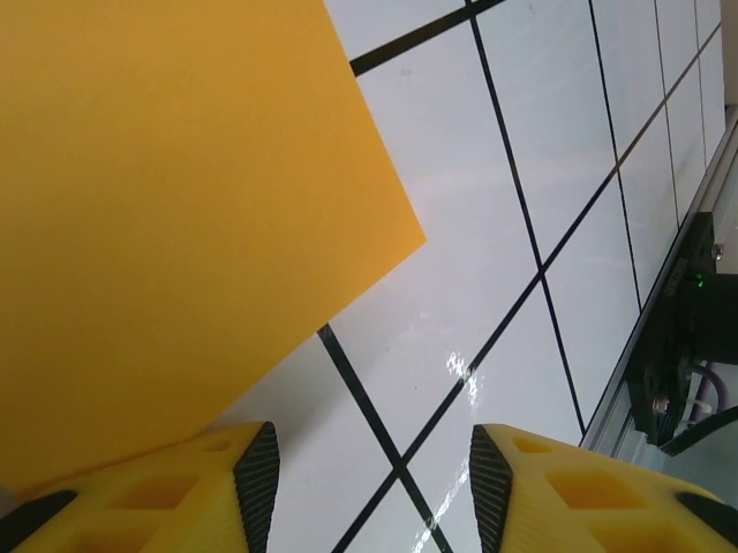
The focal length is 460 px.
A string stretched from the sheet at pixel (174, 207) to the black bracket at pixel (680, 334) would measure 338mm.
The estimated depth of the surface at (504, 410) from the camera is 172mm.
The photo places the surface at (239, 22) at a depth of 89mm.
As the crow flies, the surface at (504, 410) to the surface at (293, 449) is 96mm.
The camera sees the sheet at pixel (174, 207) at a depth of 81mm.
Seen from the camera, the surface at (564, 266) lies at a depth of 201mm.
